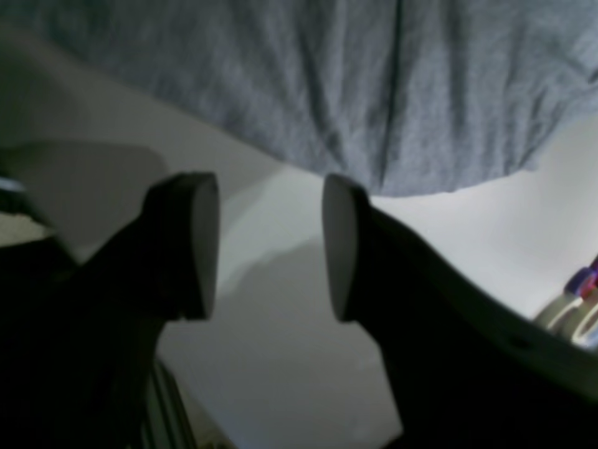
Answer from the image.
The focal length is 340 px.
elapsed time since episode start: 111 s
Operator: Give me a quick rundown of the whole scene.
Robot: Two dark gripper fingers are open over a pale, smooth surface. A piece of grey fabric lies across the top, and a small object with red and blue on it is partly visible at the right edge. The left side is darker, with some blurry things in the background.
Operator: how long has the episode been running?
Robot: 111 seconds
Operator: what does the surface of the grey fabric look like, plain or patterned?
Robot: It's a mottled, heathered grey with some soft folds in it.
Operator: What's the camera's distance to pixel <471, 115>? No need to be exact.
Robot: around 0.22 m
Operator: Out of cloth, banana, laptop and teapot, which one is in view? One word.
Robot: Cloth
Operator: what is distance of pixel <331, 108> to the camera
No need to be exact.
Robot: around 0.16 m
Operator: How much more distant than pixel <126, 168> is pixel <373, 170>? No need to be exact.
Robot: around 0.08 m
